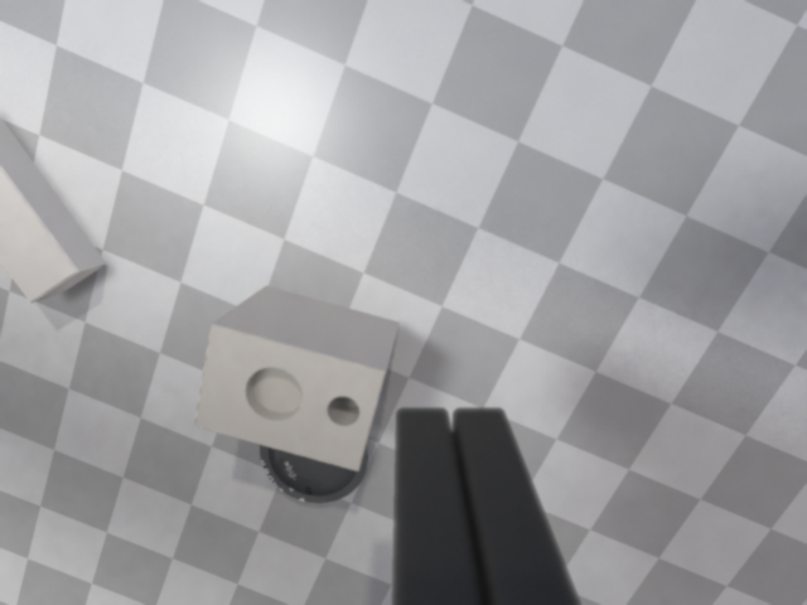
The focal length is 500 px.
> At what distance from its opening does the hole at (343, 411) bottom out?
0.6 inches.
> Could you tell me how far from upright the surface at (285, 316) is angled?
0 deg.
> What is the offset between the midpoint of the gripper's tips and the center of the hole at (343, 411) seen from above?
1.7 inches.
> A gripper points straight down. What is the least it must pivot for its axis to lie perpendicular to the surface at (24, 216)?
1 deg.
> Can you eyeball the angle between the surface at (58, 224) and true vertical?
0 deg.
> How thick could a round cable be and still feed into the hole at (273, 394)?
0.8 inches.
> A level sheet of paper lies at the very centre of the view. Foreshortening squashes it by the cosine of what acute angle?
16 deg.
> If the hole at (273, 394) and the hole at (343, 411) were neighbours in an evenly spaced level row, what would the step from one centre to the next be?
1.0 inches.
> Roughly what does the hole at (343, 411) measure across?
0.5 inches.
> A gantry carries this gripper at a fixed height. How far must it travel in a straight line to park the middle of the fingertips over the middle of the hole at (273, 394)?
2.5 inches.
